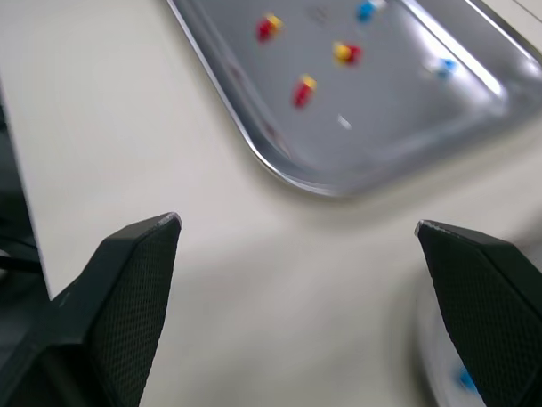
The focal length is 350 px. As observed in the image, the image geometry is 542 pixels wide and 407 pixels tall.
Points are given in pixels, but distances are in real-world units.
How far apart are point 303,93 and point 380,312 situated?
0.448 feet

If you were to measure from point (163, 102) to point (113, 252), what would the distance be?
0.16 m

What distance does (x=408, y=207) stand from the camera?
0.18m

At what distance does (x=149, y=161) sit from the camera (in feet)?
0.62

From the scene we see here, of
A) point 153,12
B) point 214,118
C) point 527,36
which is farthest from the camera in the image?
point 527,36

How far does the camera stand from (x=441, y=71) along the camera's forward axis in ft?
0.79

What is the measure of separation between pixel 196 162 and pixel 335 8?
0.562ft

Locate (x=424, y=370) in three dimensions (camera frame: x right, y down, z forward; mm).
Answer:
(65, 70, 145)

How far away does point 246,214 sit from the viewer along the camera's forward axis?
17.7 centimetres

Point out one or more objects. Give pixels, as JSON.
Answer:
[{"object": "tray", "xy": [363, 104]}]

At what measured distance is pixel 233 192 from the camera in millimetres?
183

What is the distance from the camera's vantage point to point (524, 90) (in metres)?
0.21

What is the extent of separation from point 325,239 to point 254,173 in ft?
0.17

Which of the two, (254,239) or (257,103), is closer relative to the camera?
(254,239)

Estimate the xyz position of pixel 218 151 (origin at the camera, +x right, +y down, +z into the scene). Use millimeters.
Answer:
(-29, -29, 194)

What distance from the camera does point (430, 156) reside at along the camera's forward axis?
7.93 inches

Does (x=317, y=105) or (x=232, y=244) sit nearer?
(x=232, y=244)

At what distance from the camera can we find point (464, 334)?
79 millimetres
